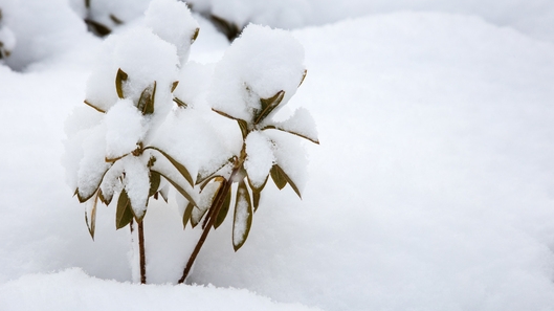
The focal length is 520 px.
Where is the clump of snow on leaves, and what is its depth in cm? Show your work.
Pixel: (257, 71)
Edge pixels: (214, 108), (295, 39)
Span in the image = sqrt((295 - 214)**2 + (108 - 39)**2) = 106 px
True span ~ 11.6 cm
Distance = focal length * true span / span in the image = 520 * 11.6 / 106 = 56.9 cm
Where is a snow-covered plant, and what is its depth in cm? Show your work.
Pixel: (134, 119)
Edge pixels: (140, 279), (157, 0)
Span in the image = sqrt((157 - 140)**2 + (279 - 0)**2) = 280 px
True span ~ 29.7 cm
Distance = focal length * true span / span in the image = 520 * 29.7 / 280 = 55.2 cm
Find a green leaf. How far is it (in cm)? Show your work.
Pixel: (242, 216)
Edge pixels: (239, 248), (243, 180)
Span in the image = sqrt((243 - 239)**2 + (248 - 180)**2) = 68 px
True span ~ 8.3 cm
Distance = focal length * true span / span in the image = 520 * 8.3 / 68 = 63.5 cm
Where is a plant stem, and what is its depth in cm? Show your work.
Pixel: (209, 222)
Edge pixels: (180, 283), (236, 167)
Span in the image = sqrt((236 - 180)**2 + (283 - 167)**2) = 129 px
True span ~ 15.7 cm
Distance = focal length * true span / span in the image = 520 * 15.7 / 129 = 63.3 cm
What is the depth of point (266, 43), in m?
0.565
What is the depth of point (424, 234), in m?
0.784
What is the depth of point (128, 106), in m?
0.544
